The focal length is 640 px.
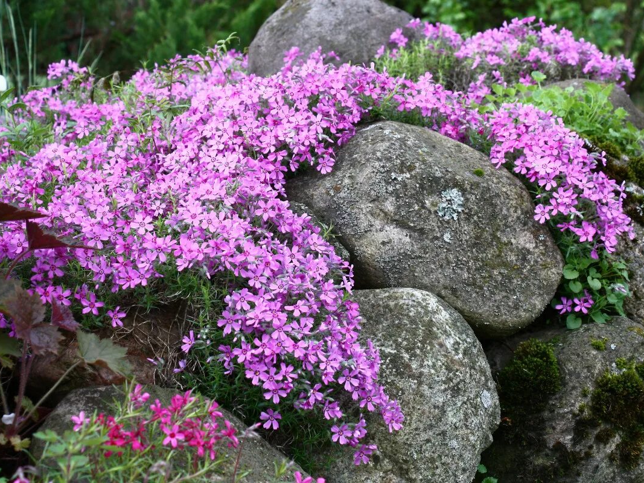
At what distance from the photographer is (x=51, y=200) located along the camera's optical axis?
3.00 meters

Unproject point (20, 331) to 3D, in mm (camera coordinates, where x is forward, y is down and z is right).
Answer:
(1932, 269, -905)

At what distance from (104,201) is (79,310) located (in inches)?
17.5

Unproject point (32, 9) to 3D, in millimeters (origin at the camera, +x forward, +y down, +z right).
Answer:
(7435, -2671, -3343)

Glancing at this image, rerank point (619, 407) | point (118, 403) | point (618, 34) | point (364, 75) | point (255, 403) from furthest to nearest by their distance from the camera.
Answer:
point (618, 34) > point (364, 75) > point (619, 407) > point (255, 403) > point (118, 403)

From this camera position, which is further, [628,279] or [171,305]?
[628,279]

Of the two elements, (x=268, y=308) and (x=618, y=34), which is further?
(x=618, y=34)

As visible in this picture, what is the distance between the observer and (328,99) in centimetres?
336

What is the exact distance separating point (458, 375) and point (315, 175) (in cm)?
125

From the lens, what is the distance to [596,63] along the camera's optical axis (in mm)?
4909

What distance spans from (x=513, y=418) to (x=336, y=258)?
1.21 meters

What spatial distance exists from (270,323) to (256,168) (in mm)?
829

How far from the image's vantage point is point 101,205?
2607 millimetres

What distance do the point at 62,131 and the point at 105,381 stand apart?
2.06 meters

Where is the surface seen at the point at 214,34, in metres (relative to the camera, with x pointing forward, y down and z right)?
(8.22, -2.64, -1.37)

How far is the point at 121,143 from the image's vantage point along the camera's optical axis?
3237mm

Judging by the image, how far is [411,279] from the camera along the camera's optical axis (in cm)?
308

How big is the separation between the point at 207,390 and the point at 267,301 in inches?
17.4

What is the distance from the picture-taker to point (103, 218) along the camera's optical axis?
255cm

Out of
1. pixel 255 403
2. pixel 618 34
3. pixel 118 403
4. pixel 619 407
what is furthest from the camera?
pixel 618 34

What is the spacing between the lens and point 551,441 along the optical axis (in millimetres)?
2982

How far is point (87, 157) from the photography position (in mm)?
3140

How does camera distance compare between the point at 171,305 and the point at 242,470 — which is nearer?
the point at 242,470
